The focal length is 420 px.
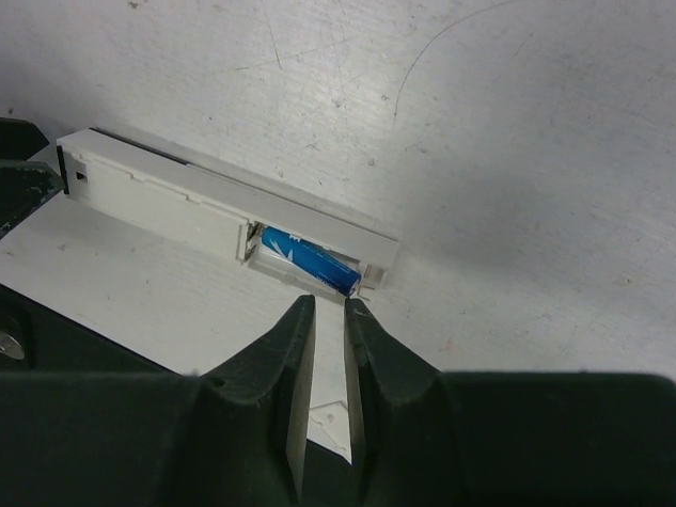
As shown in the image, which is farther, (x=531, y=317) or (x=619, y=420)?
(x=531, y=317)

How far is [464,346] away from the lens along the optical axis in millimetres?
196

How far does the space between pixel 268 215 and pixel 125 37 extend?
0.297ft

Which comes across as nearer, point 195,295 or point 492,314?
point 492,314

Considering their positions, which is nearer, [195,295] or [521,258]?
[521,258]

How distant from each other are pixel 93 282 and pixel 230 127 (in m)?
0.152

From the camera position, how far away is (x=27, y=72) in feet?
0.615

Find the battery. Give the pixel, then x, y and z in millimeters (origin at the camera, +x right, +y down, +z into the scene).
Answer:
[309, 262], at (-11, 3, 163)

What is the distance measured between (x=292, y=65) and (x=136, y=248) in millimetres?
137

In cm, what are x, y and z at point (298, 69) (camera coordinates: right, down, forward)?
(-1.4, -6.7, 15.2)

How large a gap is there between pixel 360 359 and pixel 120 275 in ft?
0.671

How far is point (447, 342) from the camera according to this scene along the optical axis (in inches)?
7.77

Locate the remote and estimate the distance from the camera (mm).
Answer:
[158, 190], 170 mm

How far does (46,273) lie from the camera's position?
0.874ft

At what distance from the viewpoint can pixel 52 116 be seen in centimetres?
19.7

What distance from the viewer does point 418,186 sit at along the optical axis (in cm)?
16.2

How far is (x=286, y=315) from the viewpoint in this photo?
0.397 ft

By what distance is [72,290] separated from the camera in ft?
0.878

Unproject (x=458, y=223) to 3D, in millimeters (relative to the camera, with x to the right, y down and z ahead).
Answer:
(47, -12, 165)
